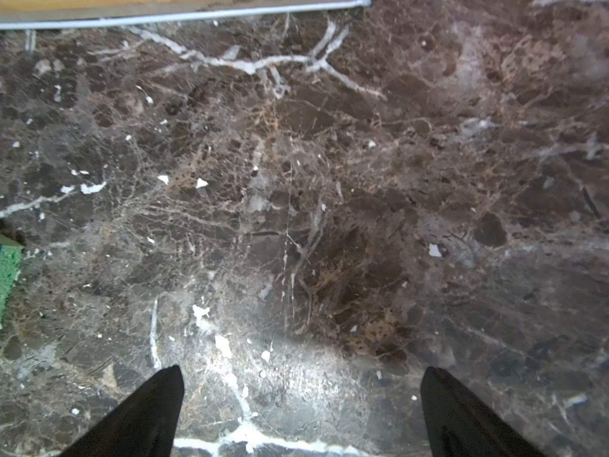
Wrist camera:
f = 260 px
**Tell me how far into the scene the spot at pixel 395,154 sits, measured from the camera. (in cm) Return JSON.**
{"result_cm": 15.4}

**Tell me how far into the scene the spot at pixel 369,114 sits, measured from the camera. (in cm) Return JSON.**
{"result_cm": 15.8}

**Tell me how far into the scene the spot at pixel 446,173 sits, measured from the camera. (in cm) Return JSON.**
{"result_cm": 14.9}

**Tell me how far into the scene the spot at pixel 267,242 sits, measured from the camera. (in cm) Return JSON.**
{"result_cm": 16.2}

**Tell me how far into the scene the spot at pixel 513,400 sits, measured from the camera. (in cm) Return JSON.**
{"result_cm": 13.6}

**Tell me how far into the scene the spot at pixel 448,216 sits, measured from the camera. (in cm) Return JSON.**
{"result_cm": 14.7}

